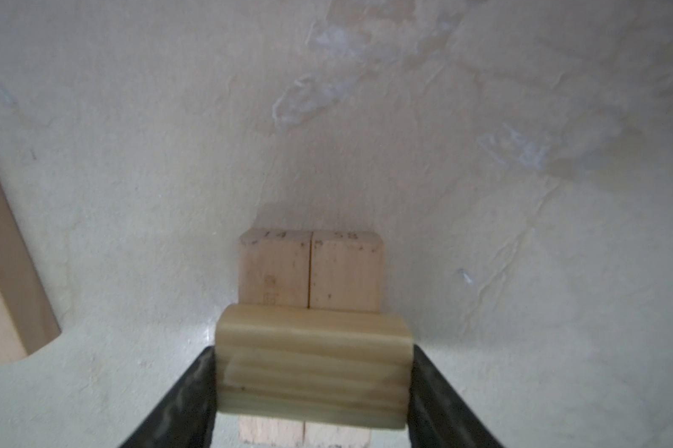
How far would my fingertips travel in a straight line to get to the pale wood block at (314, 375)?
The pale wood block at (314, 375) is located 0.008 m from the end effector's fingertips.
